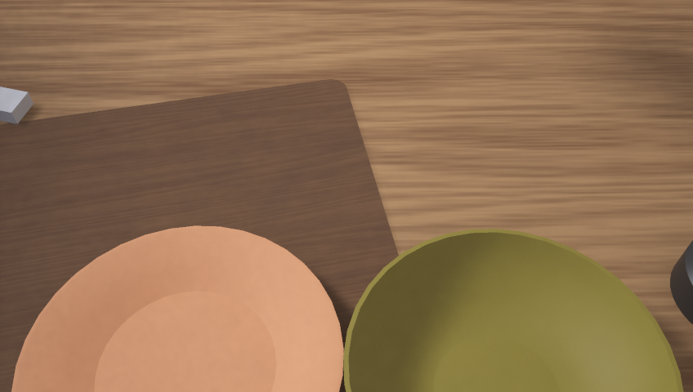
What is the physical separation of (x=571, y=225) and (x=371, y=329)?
0.19m

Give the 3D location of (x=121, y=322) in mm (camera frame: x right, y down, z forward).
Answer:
(-151, 85, 451)

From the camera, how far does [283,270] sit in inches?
18.16

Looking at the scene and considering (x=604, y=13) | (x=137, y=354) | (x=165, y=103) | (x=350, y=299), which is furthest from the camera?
(x=604, y=13)

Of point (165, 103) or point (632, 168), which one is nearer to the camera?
point (632, 168)

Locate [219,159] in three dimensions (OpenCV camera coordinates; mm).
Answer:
(-104, -30, 548)

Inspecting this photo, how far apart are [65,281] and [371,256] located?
21.8 centimetres

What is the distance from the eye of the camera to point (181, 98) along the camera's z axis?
1.951ft

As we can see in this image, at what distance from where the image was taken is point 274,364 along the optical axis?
0.43 metres

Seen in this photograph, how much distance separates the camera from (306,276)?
0.45m

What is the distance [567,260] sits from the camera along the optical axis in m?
0.44

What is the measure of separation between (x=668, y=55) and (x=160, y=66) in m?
0.48

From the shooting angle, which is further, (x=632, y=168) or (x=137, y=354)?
(x=632, y=168)

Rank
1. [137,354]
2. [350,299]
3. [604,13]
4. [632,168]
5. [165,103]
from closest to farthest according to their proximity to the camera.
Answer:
[137,354]
[350,299]
[632,168]
[165,103]
[604,13]

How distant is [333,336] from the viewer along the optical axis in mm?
427

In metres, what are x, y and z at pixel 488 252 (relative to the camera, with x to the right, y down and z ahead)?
(0.096, 0.038, 0.453)

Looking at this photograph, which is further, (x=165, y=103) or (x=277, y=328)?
(x=165, y=103)

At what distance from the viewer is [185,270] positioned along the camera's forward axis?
470 millimetres

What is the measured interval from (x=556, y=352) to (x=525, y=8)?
38.1 centimetres

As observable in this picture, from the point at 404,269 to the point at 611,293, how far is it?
0.13 m

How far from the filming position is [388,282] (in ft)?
1.41

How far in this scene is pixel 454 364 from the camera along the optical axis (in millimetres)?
433

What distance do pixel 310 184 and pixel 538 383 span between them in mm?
225
